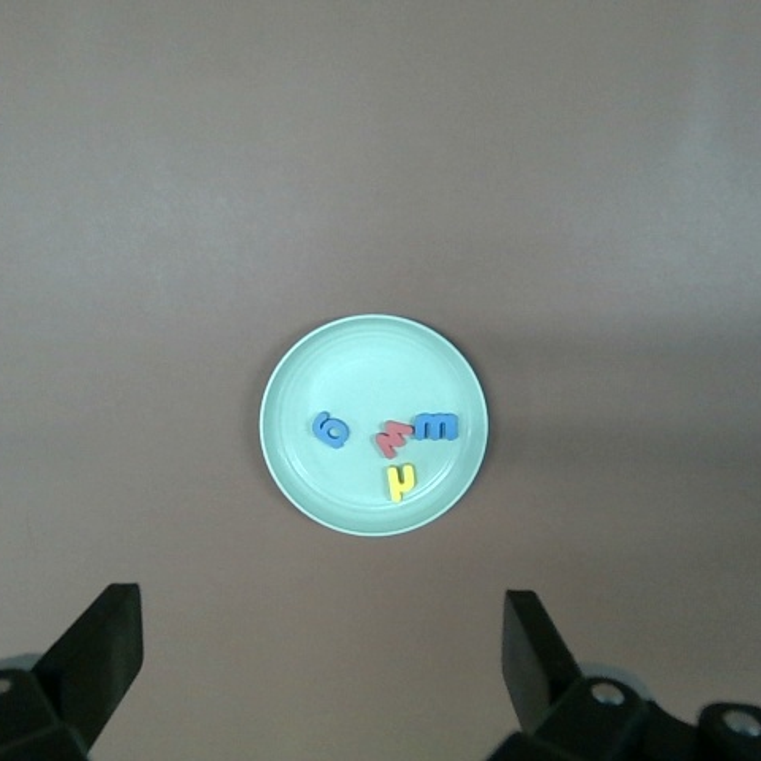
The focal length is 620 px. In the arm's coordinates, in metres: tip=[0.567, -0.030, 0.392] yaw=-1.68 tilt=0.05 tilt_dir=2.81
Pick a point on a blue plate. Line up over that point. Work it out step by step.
Blue plate: pixel (363, 373)
Spot straight below the gripper: (357, 395)
Error right in the picture ~ 0.006 m
Error up in the picture ~ 0.020 m
Picture right, in the arm's axes = (cos(yaw), sin(yaw)) = (cos(-1.68), sin(-1.68)) = (-0.109, -0.994)
Picture up, in the arm's axes = (-sin(yaw), cos(yaw)) = (0.994, -0.109)
Move = error right * picture right + error up * picture up = 0.006 * (-0.109, -0.994) + 0.020 * (0.994, -0.109) = (0.019, -0.008) m
Goal = tip + move = (0.567, -0.030) + (0.019, -0.008) = (0.586, -0.038) m
Length of the move = sqrt(0.019**2 + (-0.008)**2) = 0.021 m
Lined up before the move (within 0.02 m)? 0.021 >= 0.02, so no
